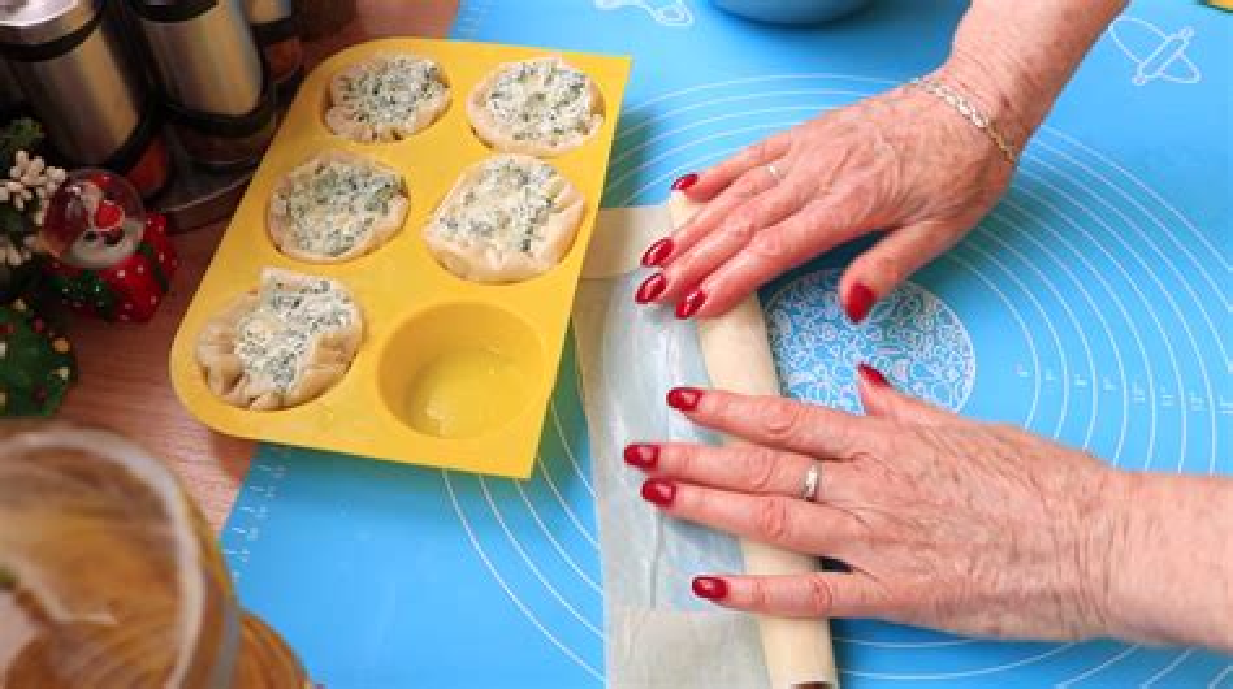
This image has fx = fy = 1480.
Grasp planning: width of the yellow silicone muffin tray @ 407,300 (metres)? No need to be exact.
About 0.16 metres
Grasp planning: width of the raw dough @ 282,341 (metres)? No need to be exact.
About 0.07 metres
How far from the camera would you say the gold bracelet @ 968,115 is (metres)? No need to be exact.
About 0.71 metres
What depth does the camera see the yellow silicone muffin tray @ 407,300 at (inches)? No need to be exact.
About 26 inches
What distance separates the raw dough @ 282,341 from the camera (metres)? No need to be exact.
About 0.64 metres
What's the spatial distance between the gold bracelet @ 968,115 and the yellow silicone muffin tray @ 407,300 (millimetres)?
About 282 millimetres
